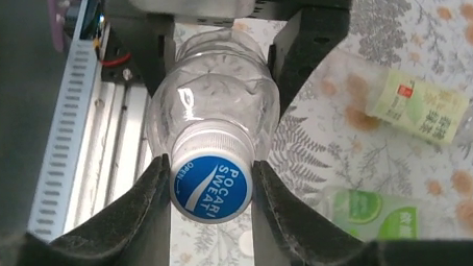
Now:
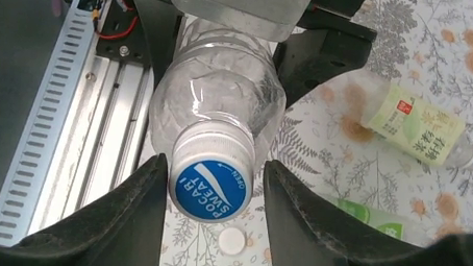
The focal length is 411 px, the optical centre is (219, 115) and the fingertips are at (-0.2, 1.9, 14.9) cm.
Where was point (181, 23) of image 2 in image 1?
[166, 43]
